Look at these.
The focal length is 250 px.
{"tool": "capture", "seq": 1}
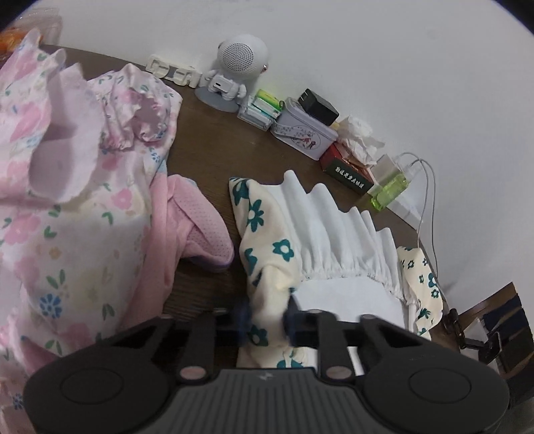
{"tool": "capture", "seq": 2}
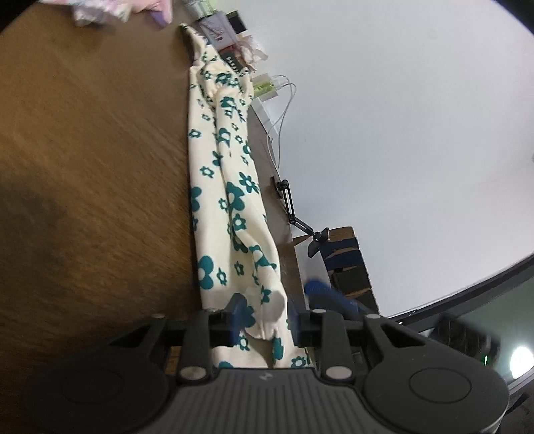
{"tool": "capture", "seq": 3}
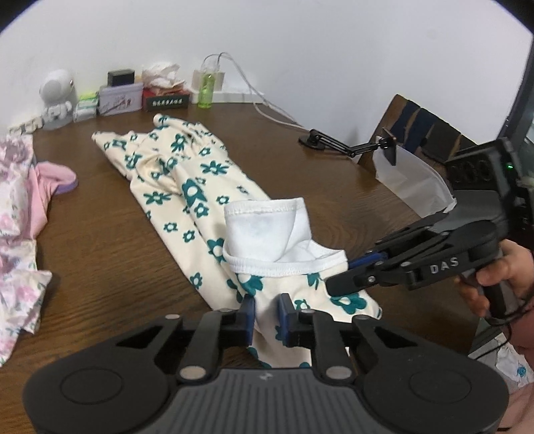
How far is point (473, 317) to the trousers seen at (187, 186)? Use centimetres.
Around 42 centimetres.
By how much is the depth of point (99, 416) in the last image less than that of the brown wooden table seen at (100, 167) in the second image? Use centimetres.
8 centimetres.
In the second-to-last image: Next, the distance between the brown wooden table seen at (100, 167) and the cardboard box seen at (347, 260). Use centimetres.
Around 96 centimetres.
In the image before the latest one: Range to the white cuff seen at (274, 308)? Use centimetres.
Around 16 centimetres.
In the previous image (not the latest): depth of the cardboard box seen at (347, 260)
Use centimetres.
Around 97 centimetres.
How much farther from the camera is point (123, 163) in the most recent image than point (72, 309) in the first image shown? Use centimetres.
19 centimetres.
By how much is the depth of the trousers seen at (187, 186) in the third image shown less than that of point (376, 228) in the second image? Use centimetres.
92 centimetres.
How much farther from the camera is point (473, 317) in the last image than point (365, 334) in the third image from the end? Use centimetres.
18 centimetres.
